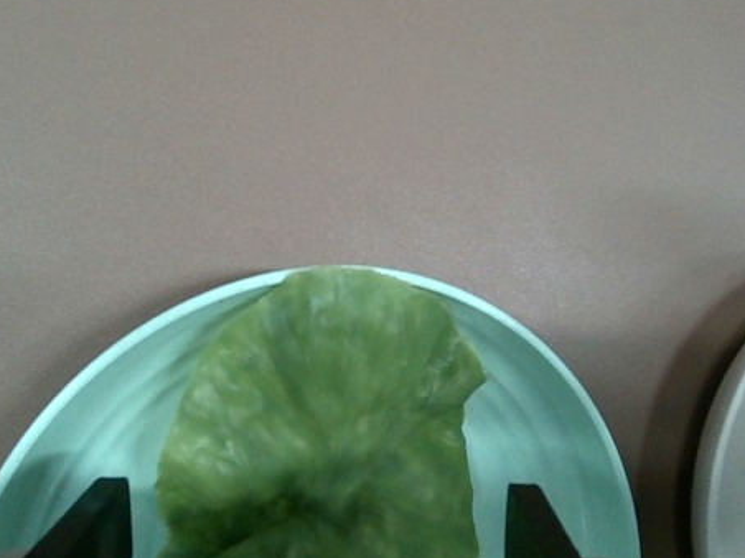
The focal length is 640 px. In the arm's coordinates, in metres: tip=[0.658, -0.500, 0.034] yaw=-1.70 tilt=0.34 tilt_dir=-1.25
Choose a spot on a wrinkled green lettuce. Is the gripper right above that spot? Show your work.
Wrinkled green lettuce: pixel (315, 483)
Where the gripper would land: (305, 495)
Offset right in the picture ≈ 0.003 m
Offset up in the picture ≈ 0.003 m
Picture right, in the arm's axes = (cos(yaw), sin(yaw)) = (cos(-1.70), sin(-1.70)) = (-0.129, -0.992)
Picture up, in the arm's axes = (-sin(yaw), cos(yaw)) = (0.992, -0.129)
Move = offset right × picture right + offset up × picture up = 0.003 × (-0.129, -0.992) + 0.003 × (0.992, -0.129) = (0.003, -0.003) m
New position = tip + move = (0.658, -0.500) + (0.003, -0.003) = (0.661, -0.503) m
Length of the move = √(0.003² + (-0.003)²) = 0.004 m
Lined up (within 0.02 m)? 0.004 < 0.02, so yes
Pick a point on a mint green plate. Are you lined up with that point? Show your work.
Mint green plate: pixel (536, 428)
Where the gripper would land: (305, 495)
Offset right in the picture ≈ 0.079 m
Offset up in the picture ≈ 0.011 m
Picture right, in the arm's axes = (cos(yaw), sin(yaw)) = (cos(-1.70), sin(-1.70)) = (-0.129, -0.992)
Picture up, in the arm's axes = (-sin(yaw), cos(yaw)) = (0.992, -0.129)
Move = offset right × picture right + offset up × picture up = 0.079 × (-0.129, -0.992) + 0.011 × (0.992, -0.129) = (0.001, -0.080) m
New position = tip + move = (0.658, -0.500) + (0.001, -0.080) = (0.659, -0.580) m
Length of the move = √(0.001² + (-0.080)²) = 0.080 m
Lined up (within 0.02 m)? 0.080 ≥ 0.02, so no
